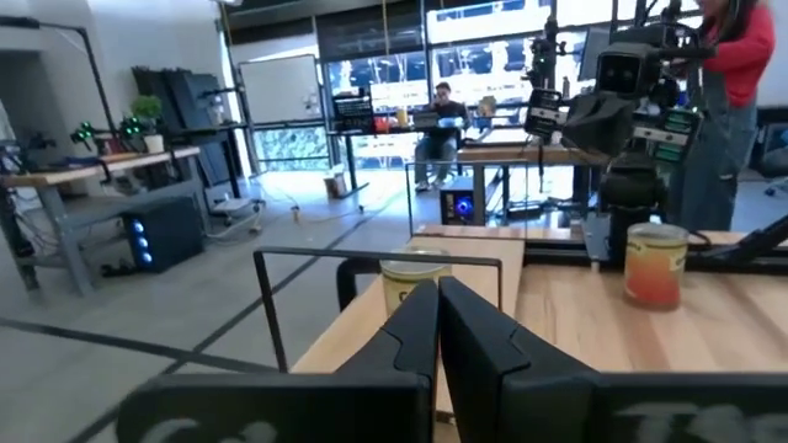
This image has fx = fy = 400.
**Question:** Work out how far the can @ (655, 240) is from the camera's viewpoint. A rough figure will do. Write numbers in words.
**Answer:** Forty-nine centimetres.

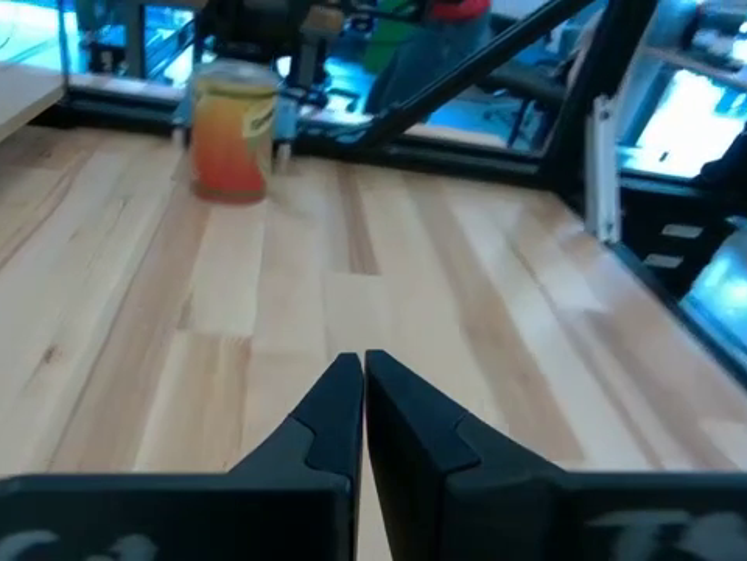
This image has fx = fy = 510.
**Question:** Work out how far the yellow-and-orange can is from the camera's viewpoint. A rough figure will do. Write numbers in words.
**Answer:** Thirty-seven centimetres.

